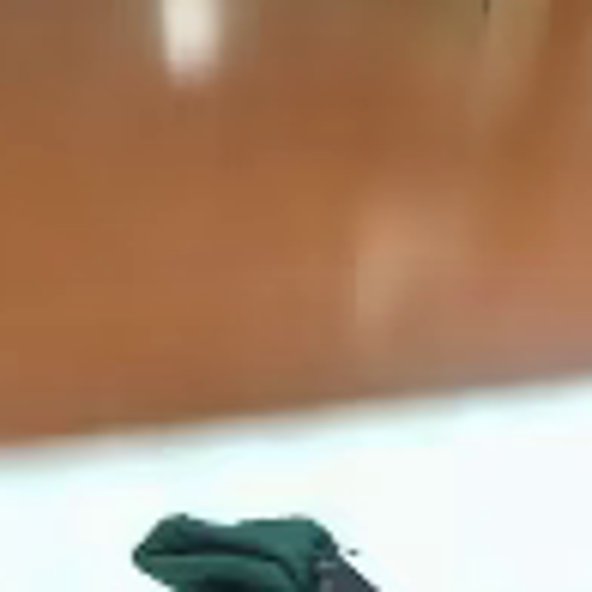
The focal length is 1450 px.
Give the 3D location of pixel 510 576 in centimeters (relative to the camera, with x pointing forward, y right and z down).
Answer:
(81.6, 12.2, 15.9)

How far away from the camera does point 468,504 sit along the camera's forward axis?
85.6cm

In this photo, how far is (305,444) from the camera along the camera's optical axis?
885 mm

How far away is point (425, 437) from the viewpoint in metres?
0.893

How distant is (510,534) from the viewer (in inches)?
33.06

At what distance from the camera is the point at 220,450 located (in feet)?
2.882

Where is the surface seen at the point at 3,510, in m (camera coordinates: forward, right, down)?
(0.834, -0.169, 0.124)

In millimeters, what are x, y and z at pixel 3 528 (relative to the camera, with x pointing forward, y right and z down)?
(824, -167, 133)

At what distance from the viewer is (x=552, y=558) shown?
32.56 inches

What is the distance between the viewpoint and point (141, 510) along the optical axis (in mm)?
839

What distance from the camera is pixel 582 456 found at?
2.918 ft

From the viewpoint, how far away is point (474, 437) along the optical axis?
2.939 ft
